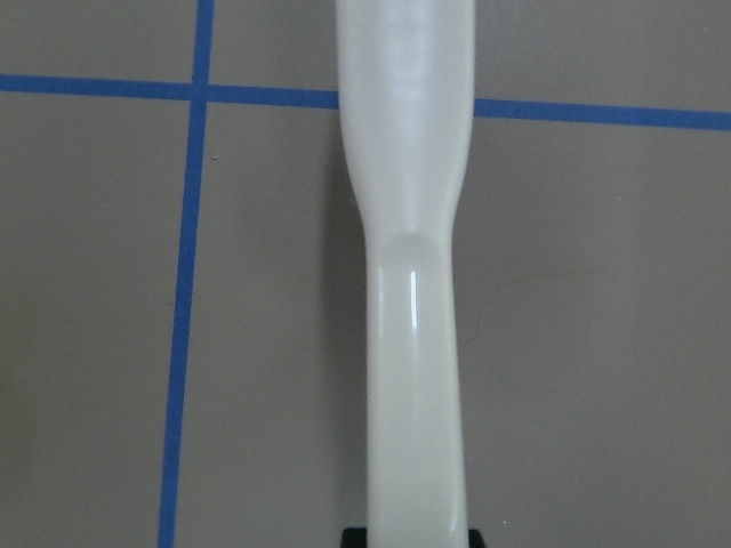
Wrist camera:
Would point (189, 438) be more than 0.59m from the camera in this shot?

no

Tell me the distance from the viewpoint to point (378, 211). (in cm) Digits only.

15

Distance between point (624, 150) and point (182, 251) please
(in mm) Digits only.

263

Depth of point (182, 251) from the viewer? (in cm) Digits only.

32

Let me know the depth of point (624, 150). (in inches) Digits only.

12

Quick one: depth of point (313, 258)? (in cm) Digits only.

31

